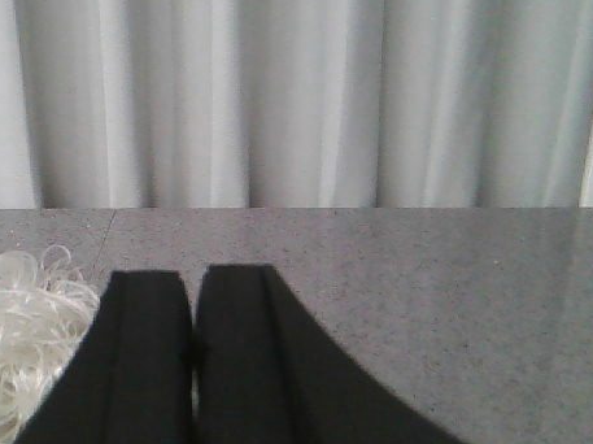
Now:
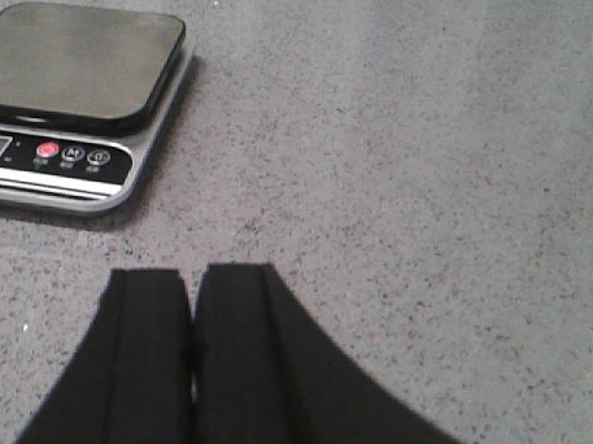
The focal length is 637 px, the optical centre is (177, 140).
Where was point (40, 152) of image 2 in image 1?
out of view
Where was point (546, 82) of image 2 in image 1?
[380, 355]
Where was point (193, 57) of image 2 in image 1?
hidden
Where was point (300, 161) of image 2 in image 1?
out of view
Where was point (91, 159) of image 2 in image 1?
out of view
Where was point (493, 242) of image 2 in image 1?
out of view
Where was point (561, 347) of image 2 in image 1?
out of view
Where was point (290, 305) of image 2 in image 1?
on the gripper
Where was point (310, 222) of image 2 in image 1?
out of view
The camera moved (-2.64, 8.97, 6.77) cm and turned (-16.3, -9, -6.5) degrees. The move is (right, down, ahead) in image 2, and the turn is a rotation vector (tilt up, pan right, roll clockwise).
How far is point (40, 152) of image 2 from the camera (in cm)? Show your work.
Same point in image 1: out of view, so can't triangulate
Depth ≈ 35.1 cm
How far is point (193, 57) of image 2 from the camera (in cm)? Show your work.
Same point in image 1: hidden, so can't triangulate
Depth ≈ 49.0 cm
